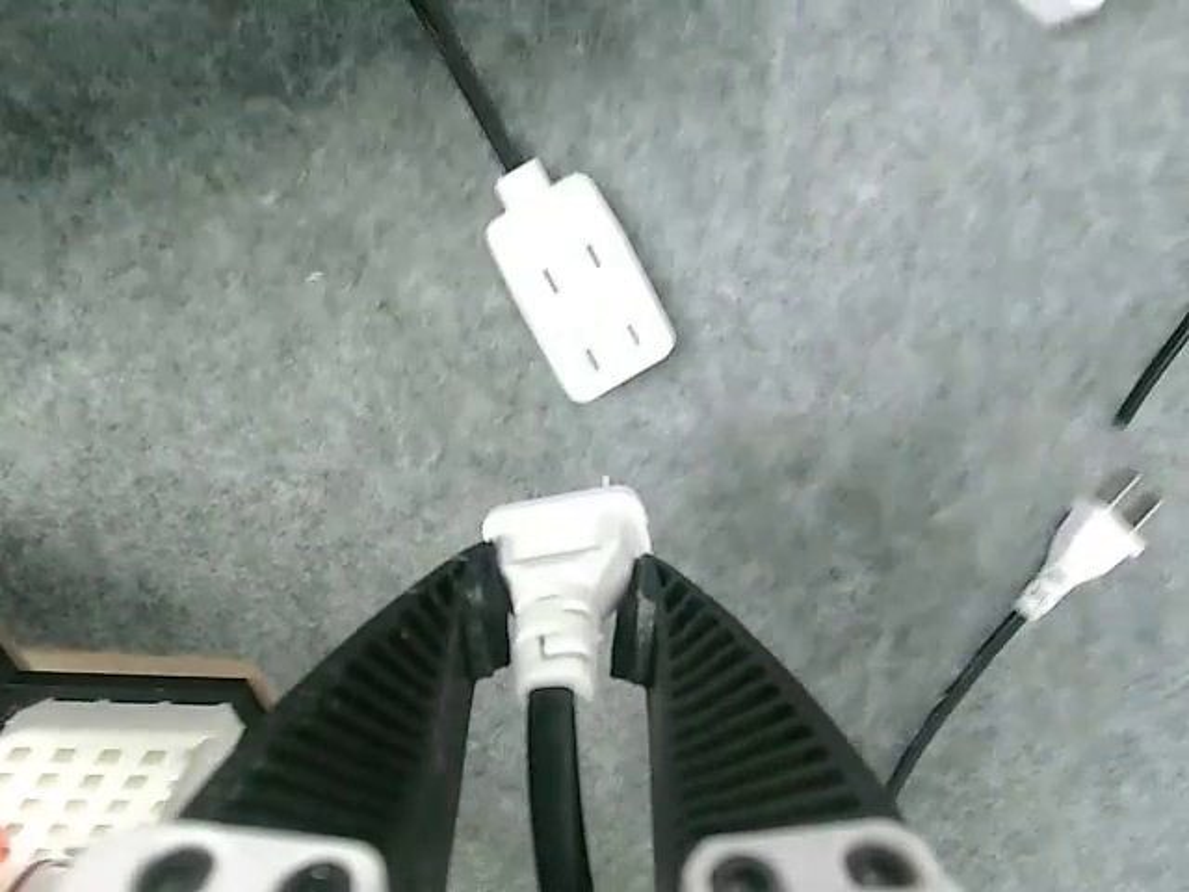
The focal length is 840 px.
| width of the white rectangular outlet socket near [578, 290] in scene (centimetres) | 3 |
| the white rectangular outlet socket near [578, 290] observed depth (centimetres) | 22 |
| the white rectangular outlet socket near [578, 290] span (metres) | 0.06 |
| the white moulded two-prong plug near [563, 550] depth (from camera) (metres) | 0.13 |
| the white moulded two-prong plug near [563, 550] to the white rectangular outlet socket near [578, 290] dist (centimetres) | 10 |
